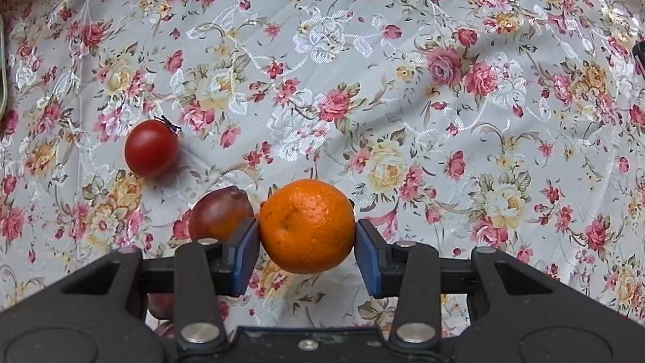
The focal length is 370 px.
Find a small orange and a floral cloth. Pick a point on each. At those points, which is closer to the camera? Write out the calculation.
Small orange: pixel (307, 219), depth ~ 11.9 cm
Floral cloth: pixel (408, 12), depth ~ 25.0 cm
Compare the depths: 11.9 < 25.0
Closer to the camera: small orange
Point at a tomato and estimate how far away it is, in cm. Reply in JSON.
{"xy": [151, 144], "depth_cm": 19.6}
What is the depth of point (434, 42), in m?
0.233
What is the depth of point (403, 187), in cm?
21.2
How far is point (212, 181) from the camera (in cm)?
21.4
